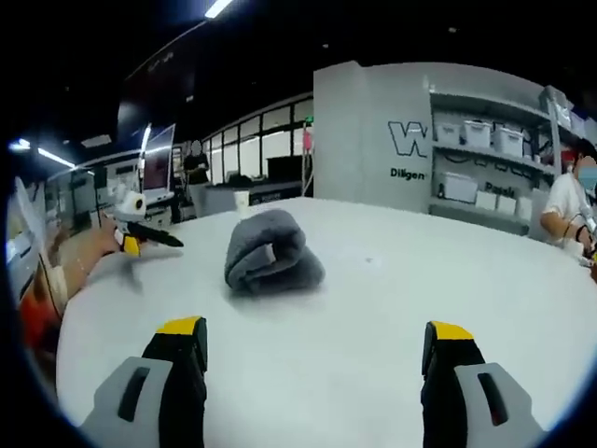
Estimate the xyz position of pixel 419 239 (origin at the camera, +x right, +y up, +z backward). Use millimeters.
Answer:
(313, -19, -502)

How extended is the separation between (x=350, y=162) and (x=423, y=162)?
1.016 metres

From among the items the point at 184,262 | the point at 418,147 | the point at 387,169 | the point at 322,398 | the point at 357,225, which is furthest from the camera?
the point at 387,169

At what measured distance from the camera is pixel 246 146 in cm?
455.5

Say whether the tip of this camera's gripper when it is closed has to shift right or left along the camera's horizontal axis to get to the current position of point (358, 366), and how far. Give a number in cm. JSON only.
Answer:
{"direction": "right", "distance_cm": 3.8}

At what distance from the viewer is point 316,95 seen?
254.0 centimetres

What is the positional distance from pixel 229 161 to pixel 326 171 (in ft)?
11.823

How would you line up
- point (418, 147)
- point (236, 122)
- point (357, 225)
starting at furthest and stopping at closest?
point (236, 122), point (418, 147), point (357, 225)

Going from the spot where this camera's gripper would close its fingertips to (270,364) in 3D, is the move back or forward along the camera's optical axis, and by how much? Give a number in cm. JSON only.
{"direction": "forward", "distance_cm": 3.7}

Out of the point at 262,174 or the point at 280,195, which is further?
the point at 262,174

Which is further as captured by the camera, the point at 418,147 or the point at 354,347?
the point at 418,147

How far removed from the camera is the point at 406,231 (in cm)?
57.5

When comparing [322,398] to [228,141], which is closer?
[322,398]

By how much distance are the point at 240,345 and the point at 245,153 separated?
17.022 feet

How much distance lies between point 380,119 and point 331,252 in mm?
2563

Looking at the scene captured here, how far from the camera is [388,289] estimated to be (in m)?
0.287

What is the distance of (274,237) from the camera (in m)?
0.259

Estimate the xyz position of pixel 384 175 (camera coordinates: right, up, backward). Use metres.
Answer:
(1.009, 0.775, -2.435)

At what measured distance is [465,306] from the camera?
0.707 feet

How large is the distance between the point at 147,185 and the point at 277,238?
77.5cm

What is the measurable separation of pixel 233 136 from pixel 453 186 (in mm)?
5271

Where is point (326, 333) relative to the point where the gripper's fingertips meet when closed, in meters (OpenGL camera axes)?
(0.008, -0.063, -0.081)

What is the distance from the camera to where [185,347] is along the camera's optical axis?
64mm

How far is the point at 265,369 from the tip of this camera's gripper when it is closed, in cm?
10.2

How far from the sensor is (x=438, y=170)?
1972 mm

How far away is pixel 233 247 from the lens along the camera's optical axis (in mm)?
278

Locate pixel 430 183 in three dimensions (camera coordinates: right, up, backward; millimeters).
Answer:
(1162, 474, -1600)
